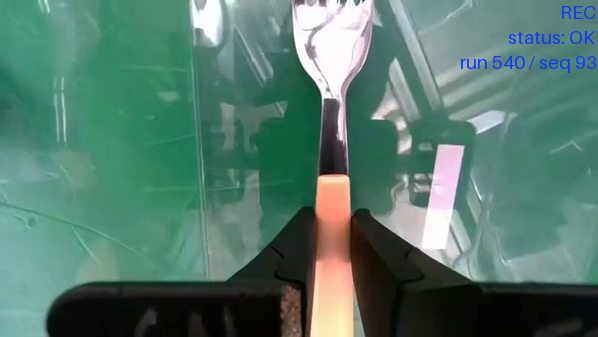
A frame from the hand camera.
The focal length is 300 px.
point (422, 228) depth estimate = 11.6 centimeters
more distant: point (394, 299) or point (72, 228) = point (72, 228)
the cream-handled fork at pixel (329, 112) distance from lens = 9.3 centimeters
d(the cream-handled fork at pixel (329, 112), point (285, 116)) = 1.8 centimeters
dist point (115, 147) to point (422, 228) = 11.5 centimeters
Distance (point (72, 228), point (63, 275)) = 2.1 centimeters
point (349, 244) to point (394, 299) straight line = 3.4 centimeters
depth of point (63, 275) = 11.5 centimeters
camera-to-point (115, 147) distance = 10.3 centimeters
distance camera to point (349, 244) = 9.5 centimeters
